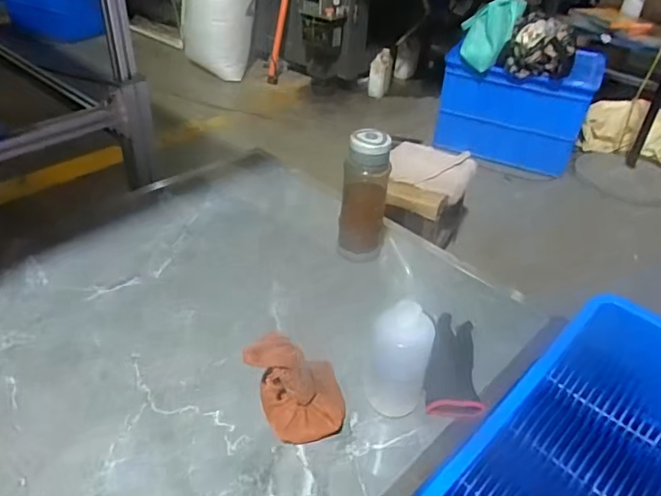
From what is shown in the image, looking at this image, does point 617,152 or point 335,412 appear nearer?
point 335,412

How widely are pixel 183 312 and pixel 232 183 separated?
0.40m

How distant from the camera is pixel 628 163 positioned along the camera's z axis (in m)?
2.36

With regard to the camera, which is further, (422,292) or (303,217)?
(303,217)

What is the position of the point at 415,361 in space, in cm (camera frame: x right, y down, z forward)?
(10.3, 13.8, 63.1)

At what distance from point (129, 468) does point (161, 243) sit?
43.3 cm

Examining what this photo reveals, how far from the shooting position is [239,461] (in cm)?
61.3

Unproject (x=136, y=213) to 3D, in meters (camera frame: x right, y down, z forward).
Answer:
(-0.377, -0.066, 1.010)

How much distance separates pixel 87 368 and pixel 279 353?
289 millimetres

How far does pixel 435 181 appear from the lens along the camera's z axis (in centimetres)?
152.0

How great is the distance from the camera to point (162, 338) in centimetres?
75.5

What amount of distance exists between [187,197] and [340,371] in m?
0.54

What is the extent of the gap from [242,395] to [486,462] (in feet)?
1.14

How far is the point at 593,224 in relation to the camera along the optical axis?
1.43 m

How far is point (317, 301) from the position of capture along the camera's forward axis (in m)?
0.84

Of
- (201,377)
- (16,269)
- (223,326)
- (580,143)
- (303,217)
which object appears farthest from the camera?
(580,143)

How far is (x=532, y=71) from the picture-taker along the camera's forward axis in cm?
210.8

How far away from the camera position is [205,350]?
0.74 meters

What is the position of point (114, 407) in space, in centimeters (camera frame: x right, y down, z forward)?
(-27.4, 20.2, 65.9)

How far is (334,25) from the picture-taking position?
2687 mm

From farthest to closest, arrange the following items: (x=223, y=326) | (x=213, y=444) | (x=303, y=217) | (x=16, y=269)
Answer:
(x=303, y=217)
(x=16, y=269)
(x=223, y=326)
(x=213, y=444)

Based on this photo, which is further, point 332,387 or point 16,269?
point 16,269

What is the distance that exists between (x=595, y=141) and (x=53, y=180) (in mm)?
2472
